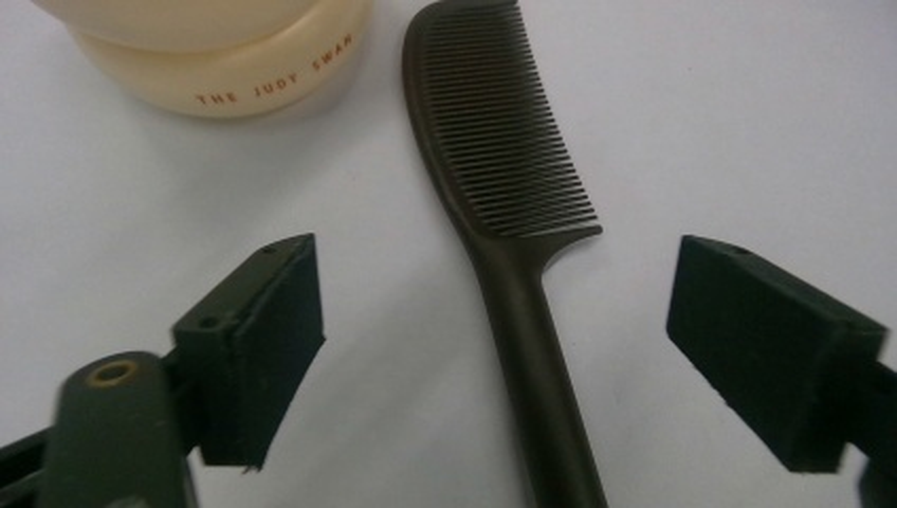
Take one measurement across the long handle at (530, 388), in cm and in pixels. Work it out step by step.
True size ≈ 1.8 cm
Endpoints: (510, 394), (568, 379)
Apparent size = √((568 - 510)² + (394 - 379)²) = 60 px
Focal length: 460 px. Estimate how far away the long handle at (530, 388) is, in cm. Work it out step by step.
Distance = focal length · true size / apparent size = 460 · 1.8 / 60 = 13.8 cm
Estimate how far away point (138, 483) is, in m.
0.047
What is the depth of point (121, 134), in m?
0.159
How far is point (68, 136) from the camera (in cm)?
15.8
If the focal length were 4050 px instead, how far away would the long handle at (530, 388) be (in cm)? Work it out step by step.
Distance = focal length · true size / apparent size = 4050 · 1.8 / 60 = 121.5 cm
